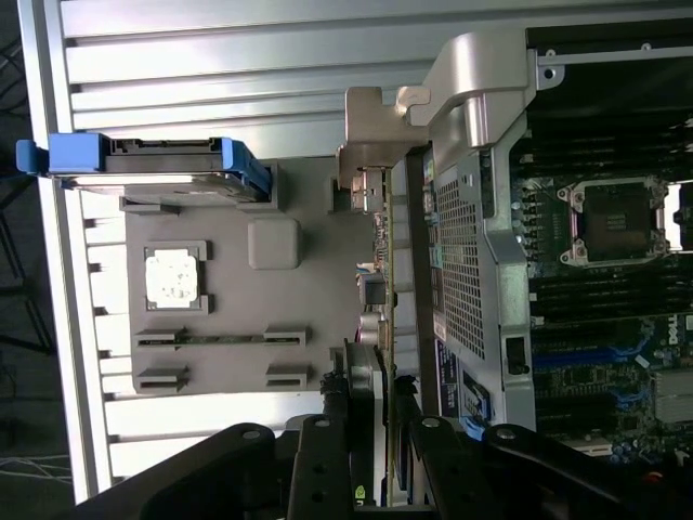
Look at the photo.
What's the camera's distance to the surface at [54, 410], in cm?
122.9 cm
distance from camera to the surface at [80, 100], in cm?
37.7 cm
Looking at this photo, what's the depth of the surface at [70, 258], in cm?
38.4 cm
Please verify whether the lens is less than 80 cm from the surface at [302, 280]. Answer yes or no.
yes
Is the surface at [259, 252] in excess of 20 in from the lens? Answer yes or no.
no
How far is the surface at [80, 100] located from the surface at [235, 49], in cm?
14.6 cm
